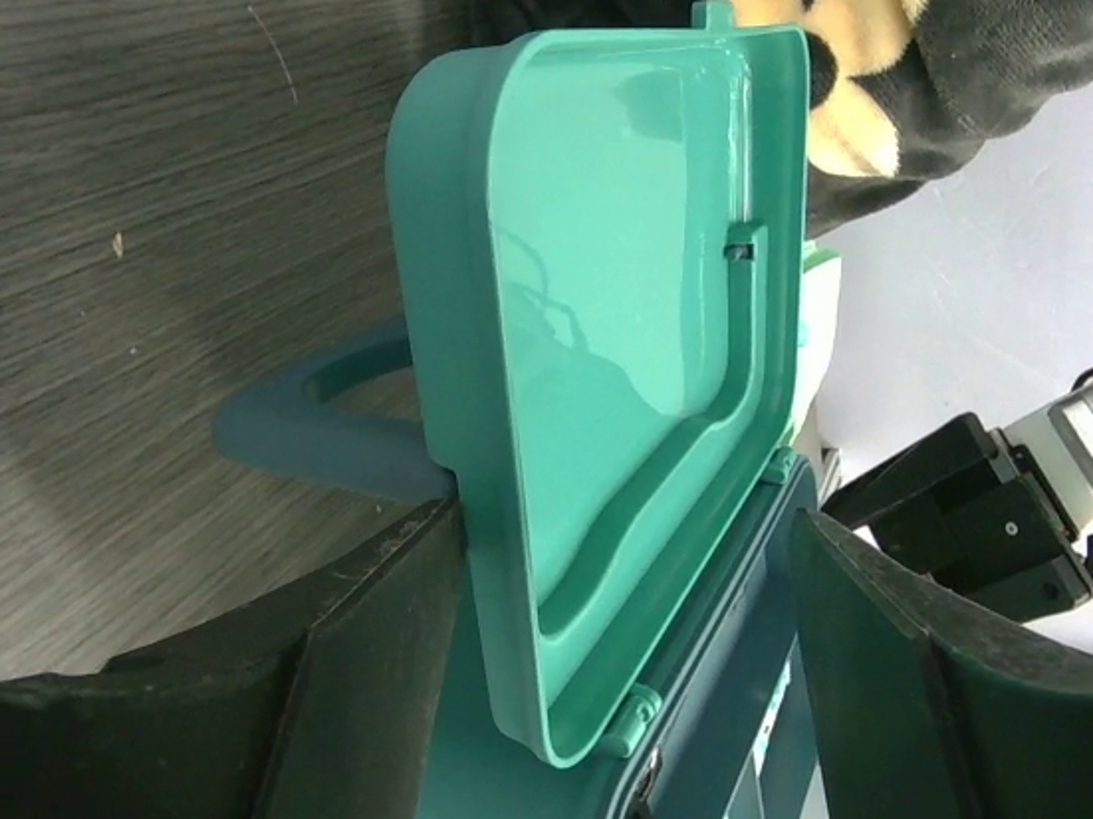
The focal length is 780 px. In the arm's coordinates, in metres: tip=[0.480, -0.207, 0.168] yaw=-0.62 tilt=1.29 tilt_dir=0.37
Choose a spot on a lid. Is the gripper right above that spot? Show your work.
Lid: at (598, 187)
Spot straight below the gripper: (166, 496)
Gap right in the picture: about 0.040 m
Gap up in the picture: about 0.082 m
Picture right, in the arm's axes = (cos(yaw), sin(yaw)) = (cos(-0.62), sin(-0.62)) = (0.814, -0.581)
Picture up, in the arm's axes = (-sin(yaw), cos(yaw)) = (0.581, 0.814)
Move = gap right * picture right + gap up * picture up = 0.040 * (0.814, -0.581) + 0.082 * (0.581, 0.814) = (0.080, 0.044) m
Goal = tip + move = (0.480, -0.207) + (0.080, 0.044) = (0.560, -0.163) m
Distance to move = sqrt(0.080^2 + 0.044^2) = 0.091 m
Lined up (within 0.02 m)? 0.091 >= 0.02, so no
